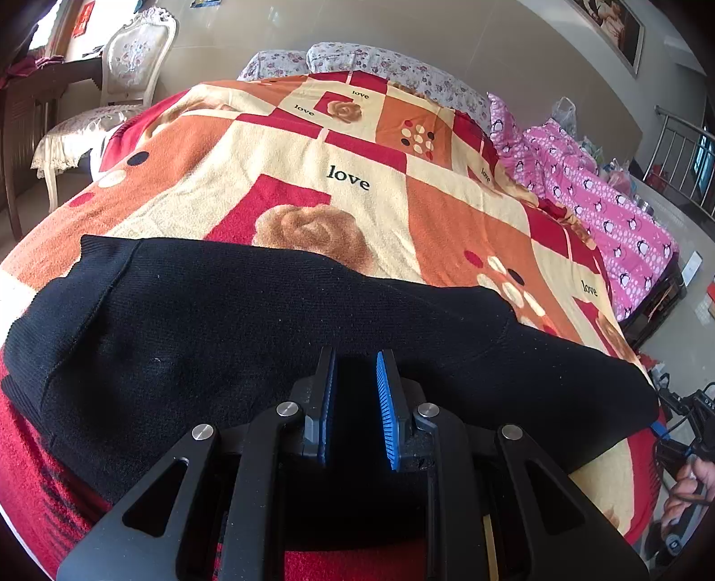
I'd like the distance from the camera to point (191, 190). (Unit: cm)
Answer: 22.4 cm
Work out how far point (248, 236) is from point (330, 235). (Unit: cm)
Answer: 7.1 cm
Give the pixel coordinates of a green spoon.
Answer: I'd need a view that shows the green spoon, and this one doesn't.
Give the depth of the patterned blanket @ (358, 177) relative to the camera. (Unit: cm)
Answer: 32.4 cm
